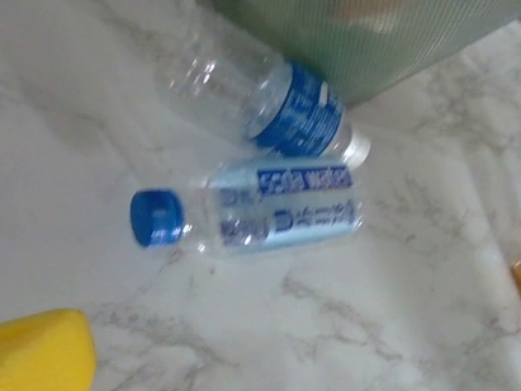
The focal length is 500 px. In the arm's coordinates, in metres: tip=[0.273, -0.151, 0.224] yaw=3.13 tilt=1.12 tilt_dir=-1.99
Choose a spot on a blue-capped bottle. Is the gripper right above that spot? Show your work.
Blue-capped bottle: pixel (247, 218)
Going straight down, the gripper lands at: (50, 386)
Gap right in the image ≈ 0.075 m
Gap up in the image ≈ 0.093 m
Image right, in the arm's axes = (cos(yaw), sin(yaw)) = (cos(3.13), sin(3.13)) = (-1.000, 0.012)
Image up, in the arm's axes = (-sin(yaw), cos(yaw)) = (-0.012, -1.000)
Move = gap right × image right + gap up × image up = 0.075 × (-1.000, 0.012) + 0.093 × (-0.012, -1.000) = (-0.076, -0.092) m
Target = tip + move = (0.273, -0.151) + (-0.076, -0.092) = (0.197, -0.243) m
Distance to move = √((-0.076)² + (-0.092)²) = 0.119 m
Lined up (within 0.02 m)? 0.119 ≥ 0.02, so no
